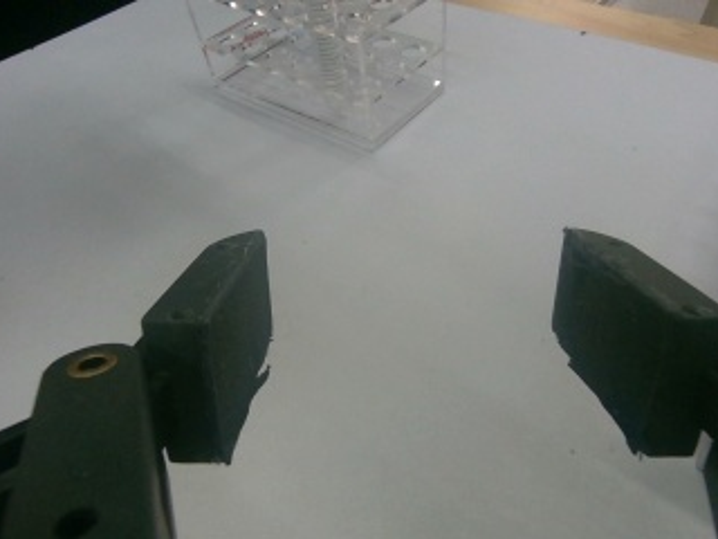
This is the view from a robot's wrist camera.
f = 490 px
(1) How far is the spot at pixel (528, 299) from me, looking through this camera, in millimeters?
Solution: 221
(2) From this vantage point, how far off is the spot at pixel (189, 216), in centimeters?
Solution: 28.0
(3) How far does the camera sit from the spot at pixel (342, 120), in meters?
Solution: 0.308
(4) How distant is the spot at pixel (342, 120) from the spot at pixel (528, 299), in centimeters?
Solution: 16.4
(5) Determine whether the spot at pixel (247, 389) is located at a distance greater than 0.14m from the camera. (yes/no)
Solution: No.
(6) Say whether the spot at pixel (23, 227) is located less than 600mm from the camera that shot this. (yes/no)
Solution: Yes.
